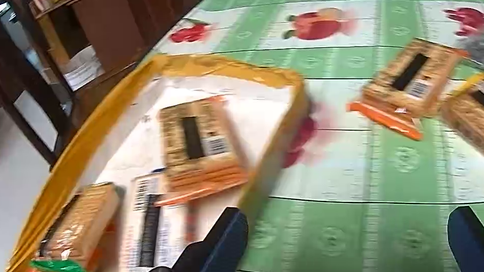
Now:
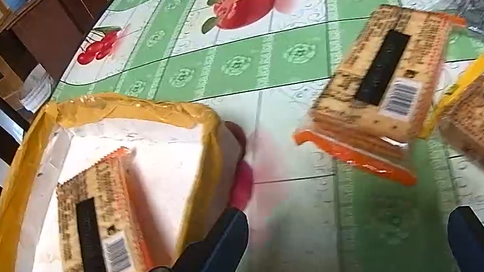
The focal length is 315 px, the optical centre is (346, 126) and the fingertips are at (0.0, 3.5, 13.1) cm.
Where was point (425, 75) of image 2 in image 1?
[435, 80]
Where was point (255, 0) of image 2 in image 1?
[325, 24]
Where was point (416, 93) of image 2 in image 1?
[428, 88]
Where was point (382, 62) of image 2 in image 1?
[410, 70]
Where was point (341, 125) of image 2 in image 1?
[379, 99]
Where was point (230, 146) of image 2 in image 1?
[306, 102]
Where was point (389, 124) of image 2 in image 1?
[409, 101]
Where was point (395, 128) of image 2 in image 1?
[412, 104]
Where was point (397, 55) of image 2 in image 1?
[419, 67]
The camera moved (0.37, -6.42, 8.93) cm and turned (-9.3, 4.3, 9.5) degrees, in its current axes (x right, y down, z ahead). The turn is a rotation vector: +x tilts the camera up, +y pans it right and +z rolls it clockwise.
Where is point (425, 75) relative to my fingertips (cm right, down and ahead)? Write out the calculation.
Match in image 1: (435, 80)
Lens distortion: small
Without the rotation = (435, 80) rotated by (9.3, -4.3, -9.5) degrees = (400, 15)
Shift in y = 15 - 75 = -60 px
Pixels from centre = 15 - 126 = -111 px
Depth = (focal length · move down - pixels from centre · move ahead) / shift = (315 · (-6.42) - (-111) · 8.93) / (-60) = (-2022.3 - (-991.23)) / (-60) = -1031.07 / (-60) = 17.2 cm
Right of the camera = (x - centre x) · depth / focal length = (425 - 346) · 17.2 / 315 = 4.3 cm
Down from the camera = (y - centre y) · depth / focal length = (75 - 126) · 17.2 / 315 = -2.8 cm
Offset = (right, down, depth) - fingertips = (4.3, -2.8, 17.2) - (0.0, 3.5, 13.1) = (4.3, -6.3, 4.1) cm
Between the fingers? no
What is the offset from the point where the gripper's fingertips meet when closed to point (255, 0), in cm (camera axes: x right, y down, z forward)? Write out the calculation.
Match in image 1: (325, 24)
Lens distortion: too large to triangulate
Depth by eye ≈ 26.4 cm
Right of the camera ≈ -8.3 cm
Down from the camera ≈ -11.6 cm
Offset = (right, down, depth) - fingertips = (-8.3, -11.6, 26.4) - (0.0, 3.5, 13.1) = (-8.3, -15.1, 13.3) cm
Between the fingers? no
